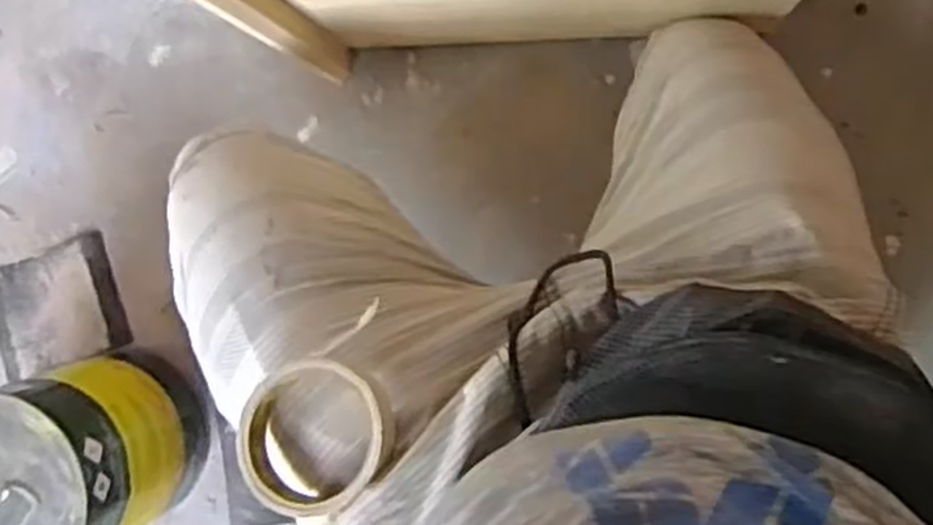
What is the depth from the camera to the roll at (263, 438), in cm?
53.9
